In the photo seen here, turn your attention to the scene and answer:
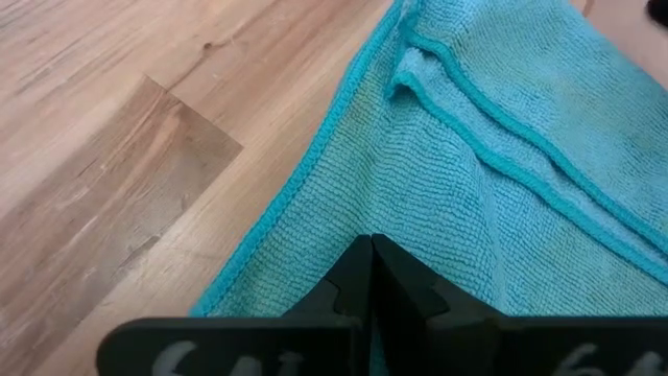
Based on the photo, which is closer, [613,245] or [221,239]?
[221,239]

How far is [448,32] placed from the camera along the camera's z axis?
132 mm

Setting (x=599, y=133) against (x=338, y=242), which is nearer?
(x=338, y=242)

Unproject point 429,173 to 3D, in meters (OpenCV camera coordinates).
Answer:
(0.032, -0.006, 0.119)

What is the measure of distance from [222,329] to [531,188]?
0.436 feet

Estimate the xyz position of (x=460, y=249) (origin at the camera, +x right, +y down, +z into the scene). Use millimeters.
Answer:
(41, 19, 112)

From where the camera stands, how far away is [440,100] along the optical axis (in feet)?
0.43

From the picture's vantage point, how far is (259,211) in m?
0.11

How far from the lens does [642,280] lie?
0.443 ft

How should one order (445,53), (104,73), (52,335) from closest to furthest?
(52,335)
(104,73)
(445,53)

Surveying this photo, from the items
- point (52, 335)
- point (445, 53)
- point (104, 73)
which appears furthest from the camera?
point (445, 53)

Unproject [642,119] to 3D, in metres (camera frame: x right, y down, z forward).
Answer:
(0.141, -0.033, 0.154)

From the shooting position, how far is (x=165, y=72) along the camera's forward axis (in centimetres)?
11.4

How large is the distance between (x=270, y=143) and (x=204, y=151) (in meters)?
0.02

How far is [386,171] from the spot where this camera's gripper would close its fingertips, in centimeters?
2.8

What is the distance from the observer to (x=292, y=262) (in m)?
0.10

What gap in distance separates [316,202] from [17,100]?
9.4 cm

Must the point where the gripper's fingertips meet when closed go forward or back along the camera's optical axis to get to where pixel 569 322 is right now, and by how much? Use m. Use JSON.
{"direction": "back", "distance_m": 0.075}

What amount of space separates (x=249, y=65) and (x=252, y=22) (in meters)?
0.02

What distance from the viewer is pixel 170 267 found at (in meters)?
0.10

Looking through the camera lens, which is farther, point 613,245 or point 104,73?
point 613,245

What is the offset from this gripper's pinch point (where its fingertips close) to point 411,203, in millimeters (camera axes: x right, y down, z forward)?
(15, -15, 6)

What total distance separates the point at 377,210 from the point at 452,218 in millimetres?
26

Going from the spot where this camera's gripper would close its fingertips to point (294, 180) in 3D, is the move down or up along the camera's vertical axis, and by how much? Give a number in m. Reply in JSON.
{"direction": "up", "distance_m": 0.023}

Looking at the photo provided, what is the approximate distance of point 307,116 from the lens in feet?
0.40

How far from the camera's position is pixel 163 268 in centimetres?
9.5

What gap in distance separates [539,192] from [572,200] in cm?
1.7
